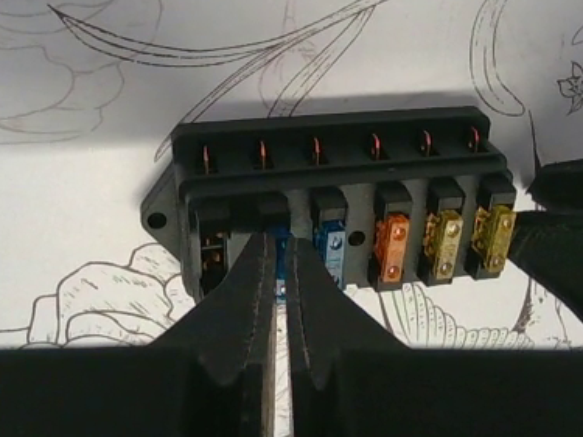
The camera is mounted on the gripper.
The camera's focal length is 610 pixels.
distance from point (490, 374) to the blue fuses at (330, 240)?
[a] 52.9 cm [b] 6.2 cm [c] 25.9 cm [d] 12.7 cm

[d]

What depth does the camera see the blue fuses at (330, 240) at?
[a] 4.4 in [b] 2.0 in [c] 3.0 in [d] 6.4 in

[d]

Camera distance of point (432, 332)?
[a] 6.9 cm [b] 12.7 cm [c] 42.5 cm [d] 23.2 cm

[d]

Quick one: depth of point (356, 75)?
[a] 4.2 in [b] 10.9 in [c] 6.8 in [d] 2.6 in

[c]

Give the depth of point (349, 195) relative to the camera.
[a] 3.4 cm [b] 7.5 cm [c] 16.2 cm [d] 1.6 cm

[c]

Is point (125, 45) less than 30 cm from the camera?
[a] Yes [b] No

[a]

